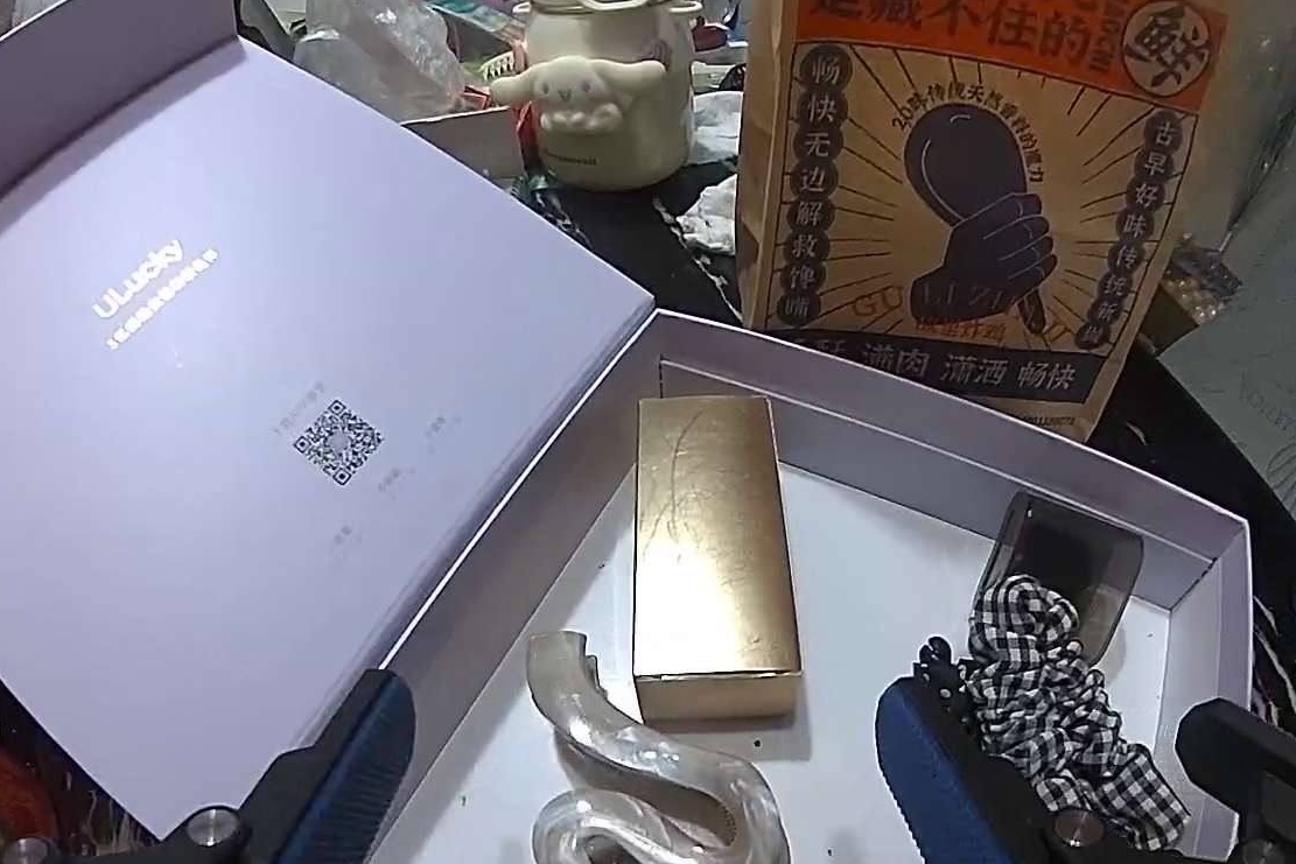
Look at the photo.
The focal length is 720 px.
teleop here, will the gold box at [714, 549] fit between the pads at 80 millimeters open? yes
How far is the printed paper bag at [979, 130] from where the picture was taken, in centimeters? Around 17.4 centimeters.
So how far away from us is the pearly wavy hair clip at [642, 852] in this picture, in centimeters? Roughly 15.2 centimeters from the viewpoint.
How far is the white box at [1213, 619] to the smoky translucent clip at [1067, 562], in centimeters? Around 6.2 centimeters.
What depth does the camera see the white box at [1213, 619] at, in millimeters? Looks like 173 millimeters.
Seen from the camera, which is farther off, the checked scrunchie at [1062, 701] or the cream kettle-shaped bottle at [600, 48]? I think the cream kettle-shaped bottle.
